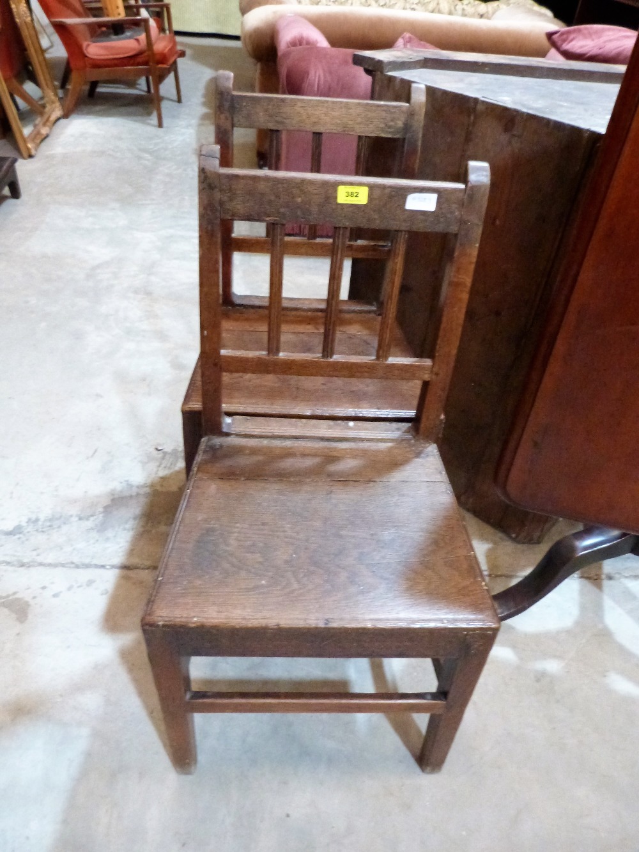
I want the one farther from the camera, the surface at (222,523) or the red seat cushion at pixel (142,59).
the red seat cushion at pixel (142,59)
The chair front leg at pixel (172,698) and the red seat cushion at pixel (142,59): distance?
418 cm
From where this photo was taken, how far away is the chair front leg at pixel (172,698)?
122 cm
